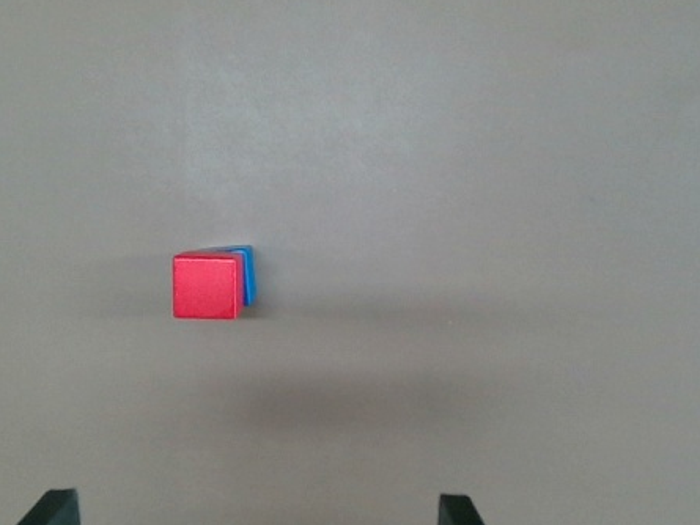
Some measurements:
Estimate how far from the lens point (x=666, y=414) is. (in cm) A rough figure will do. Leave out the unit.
59

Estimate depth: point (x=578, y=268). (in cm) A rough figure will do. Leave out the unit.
58

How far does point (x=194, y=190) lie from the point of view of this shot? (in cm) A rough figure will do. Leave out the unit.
55

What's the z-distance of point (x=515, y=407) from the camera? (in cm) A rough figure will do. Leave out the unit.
59

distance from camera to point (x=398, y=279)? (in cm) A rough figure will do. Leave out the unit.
57

